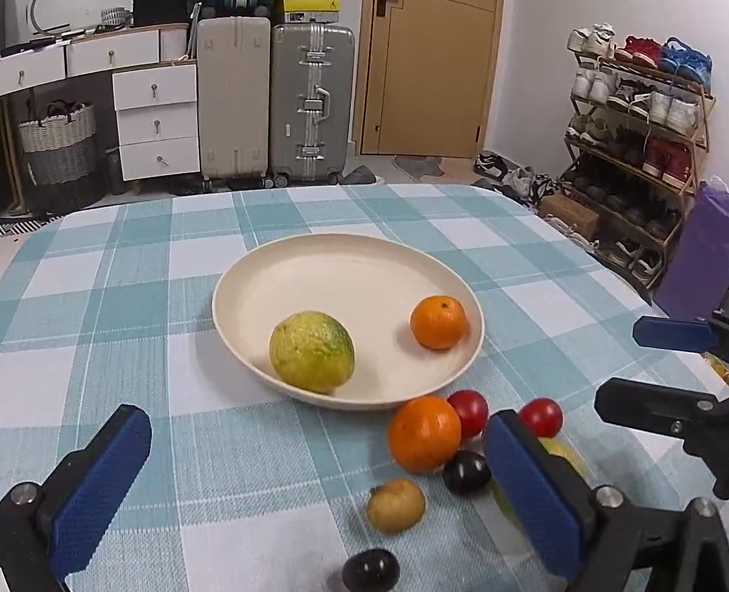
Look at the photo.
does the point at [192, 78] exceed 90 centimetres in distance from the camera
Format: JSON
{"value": true}
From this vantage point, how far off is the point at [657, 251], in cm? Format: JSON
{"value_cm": 153}
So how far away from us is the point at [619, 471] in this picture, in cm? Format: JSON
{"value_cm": 24}
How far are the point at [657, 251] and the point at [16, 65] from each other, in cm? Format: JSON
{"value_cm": 312}
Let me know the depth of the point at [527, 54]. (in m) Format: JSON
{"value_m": 2.18}
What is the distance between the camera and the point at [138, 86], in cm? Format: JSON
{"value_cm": 138}
